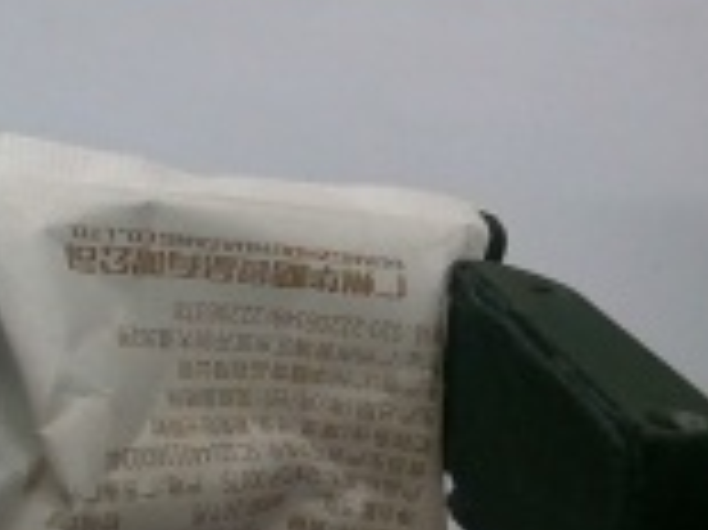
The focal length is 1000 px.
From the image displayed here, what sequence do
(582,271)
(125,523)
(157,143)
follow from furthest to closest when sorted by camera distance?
(157,143), (582,271), (125,523)

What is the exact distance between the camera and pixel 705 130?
12.26 inches

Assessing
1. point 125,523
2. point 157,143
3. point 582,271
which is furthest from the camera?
point 157,143

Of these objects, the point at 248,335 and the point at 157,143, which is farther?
the point at 157,143

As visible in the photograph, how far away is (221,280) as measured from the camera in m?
0.092

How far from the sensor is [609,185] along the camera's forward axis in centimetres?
29.5

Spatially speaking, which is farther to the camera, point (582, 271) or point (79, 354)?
point (582, 271)

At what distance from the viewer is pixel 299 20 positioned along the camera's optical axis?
0.366 meters

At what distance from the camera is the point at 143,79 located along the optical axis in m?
0.343

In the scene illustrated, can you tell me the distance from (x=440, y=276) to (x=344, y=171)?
20.9 cm

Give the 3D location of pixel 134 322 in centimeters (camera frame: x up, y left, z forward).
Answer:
(-0.5, 2.0, 9.0)

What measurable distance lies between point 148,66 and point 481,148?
0.402ft

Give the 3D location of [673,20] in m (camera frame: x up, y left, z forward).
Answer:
(0.080, -0.101, 0.355)

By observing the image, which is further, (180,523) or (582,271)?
(582,271)

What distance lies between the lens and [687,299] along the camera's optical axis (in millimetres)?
263

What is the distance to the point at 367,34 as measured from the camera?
0.357 meters

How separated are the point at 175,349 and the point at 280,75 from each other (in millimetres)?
261

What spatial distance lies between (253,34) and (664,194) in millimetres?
151

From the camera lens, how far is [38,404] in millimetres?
86

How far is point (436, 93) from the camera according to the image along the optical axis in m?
0.330

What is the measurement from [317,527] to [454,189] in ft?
0.699

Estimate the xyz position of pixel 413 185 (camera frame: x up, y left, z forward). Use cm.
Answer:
(2.3, -1.5, 29.7)
